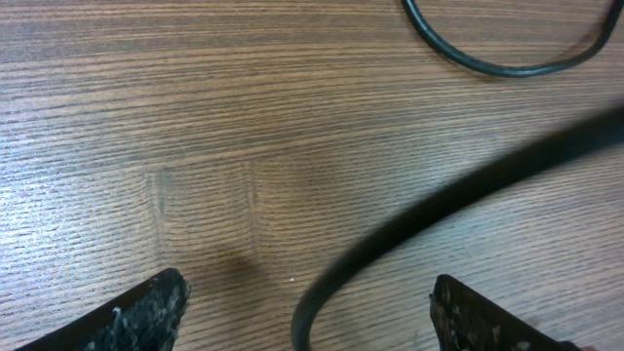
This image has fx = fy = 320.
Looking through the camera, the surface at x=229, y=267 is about 0.127 meters away.
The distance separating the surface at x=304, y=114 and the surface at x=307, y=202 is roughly 0.039 meters.
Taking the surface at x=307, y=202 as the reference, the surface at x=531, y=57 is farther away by 0.046 meters.
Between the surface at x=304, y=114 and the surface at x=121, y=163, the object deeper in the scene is the surface at x=304, y=114.
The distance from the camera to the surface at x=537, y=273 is 0.171 meters.
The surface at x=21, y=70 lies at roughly 0.113 meters from the camera.
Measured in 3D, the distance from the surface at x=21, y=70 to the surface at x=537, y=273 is 0.252 meters.
